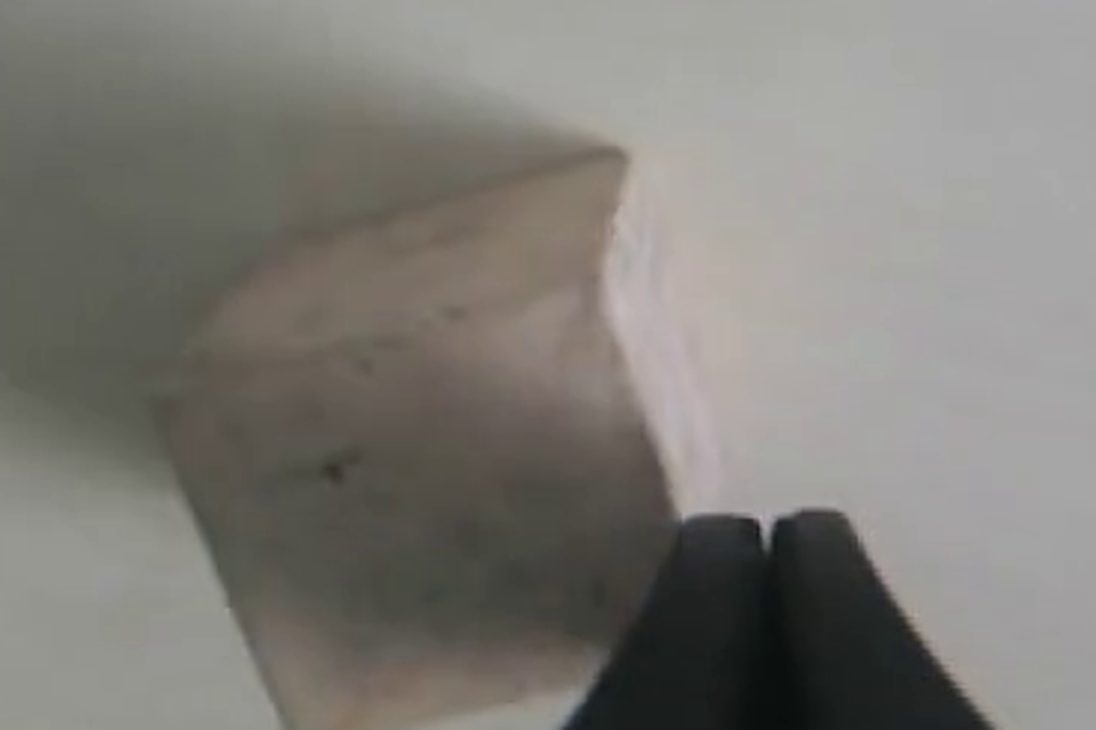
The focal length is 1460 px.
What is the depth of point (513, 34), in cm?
15.4
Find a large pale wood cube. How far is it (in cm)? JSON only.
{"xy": [439, 439], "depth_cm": 12.4}
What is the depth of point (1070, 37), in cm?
15.5
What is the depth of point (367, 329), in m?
0.124
